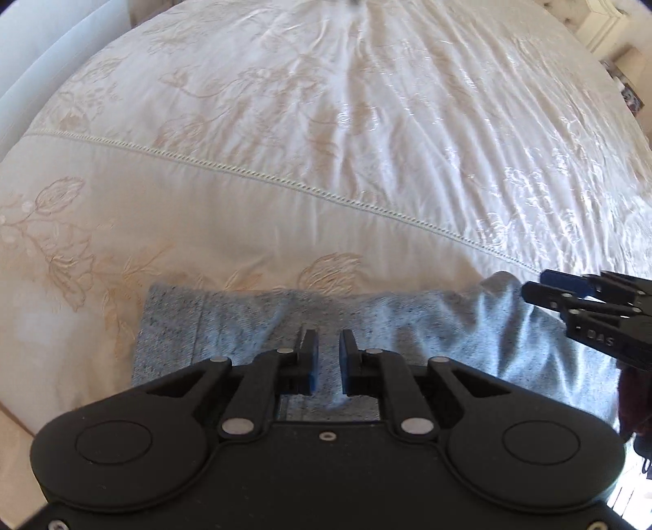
**Using depth, how far is the cream bedspread near <326, 142> from the point at <285, 286>?**
Just about 14.2 cm.

**Give the depth of the cream bedspread near <326, 142> relative to the camera.**
27.1 cm or so.

**Checking: how far is the point at <285, 286> from my camera right now?**
About 22.5 cm from the camera.

**What's the 3D distance the point at <492, 229> to the point at <531, 272>?**
Somewhere around 7.1 cm.

**What depth does the camera see the point at <512, 408> at?**
5.8 cm.

**Depth estimate for the point at <423, 372>, please.**
Somewhere near 9.2 cm.

**What's the distance to the point at <400, 460> from the camera position?**
Roughly 5.0 cm from the viewpoint.

